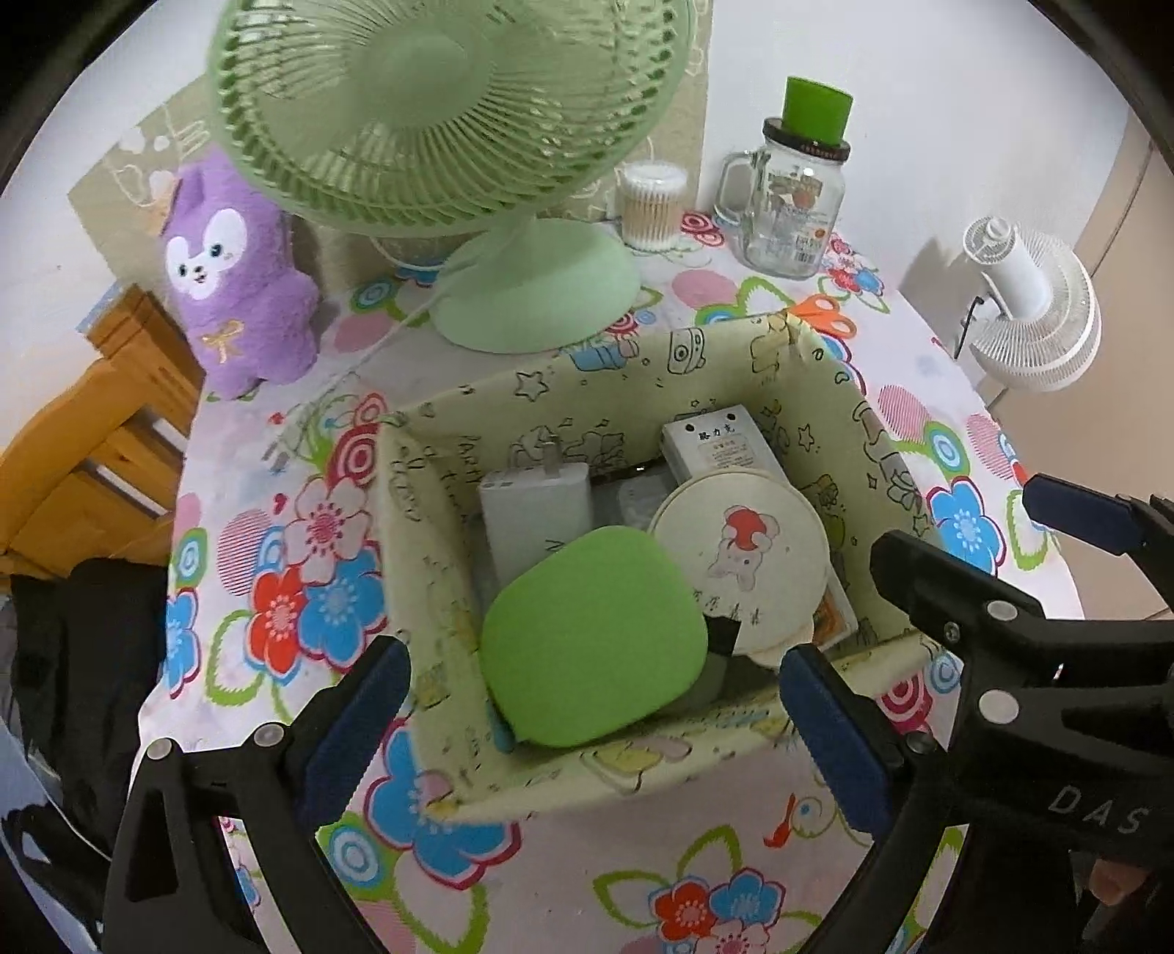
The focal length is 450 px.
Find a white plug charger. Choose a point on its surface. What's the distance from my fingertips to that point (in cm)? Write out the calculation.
Where the fingertips would meet: at (591, 629), depth ≈ 13.1 cm
White plug charger: at (536, 514), depth ≈ 19.0 cm
Ahead = object depth - fingertip depth = 19.0 - 13.1 = 5.9 cm
Right of the fingertips ≈ -2.3 cm
Down from the fingertips ≈ -3.4 cm
Total distance = √(ahead² + right² + down²) = √(5.9² + (-2.3)² + (-3.4)²) = 7.2 cm
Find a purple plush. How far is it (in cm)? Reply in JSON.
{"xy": [235, 279], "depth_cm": 22.3}
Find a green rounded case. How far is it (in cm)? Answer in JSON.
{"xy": [588, 646], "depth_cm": 16.6}
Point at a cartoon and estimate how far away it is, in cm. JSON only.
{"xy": [742, 558], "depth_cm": 16.6}
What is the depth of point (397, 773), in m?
0.19
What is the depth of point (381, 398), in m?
0.30
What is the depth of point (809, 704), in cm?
8.7
